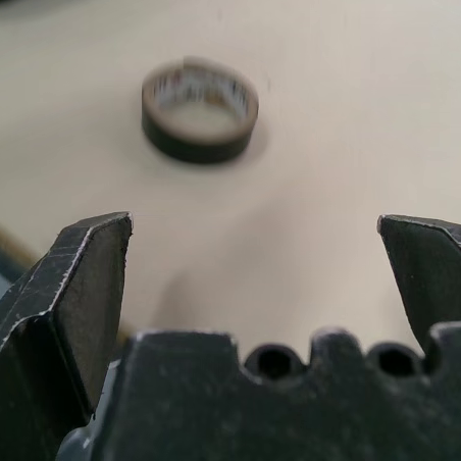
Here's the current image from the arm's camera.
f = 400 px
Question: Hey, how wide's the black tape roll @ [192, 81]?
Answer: roughly 0.05 m

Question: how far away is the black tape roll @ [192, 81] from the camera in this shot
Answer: roughly 0.19 m

